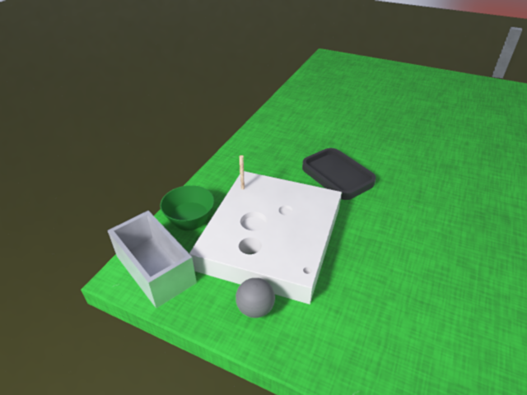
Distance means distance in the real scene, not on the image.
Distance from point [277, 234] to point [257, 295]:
9.3 cm
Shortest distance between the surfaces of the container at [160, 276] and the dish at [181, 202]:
1.7 cm
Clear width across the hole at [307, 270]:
0.9 cm
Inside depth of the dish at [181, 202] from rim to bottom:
2.2 cm
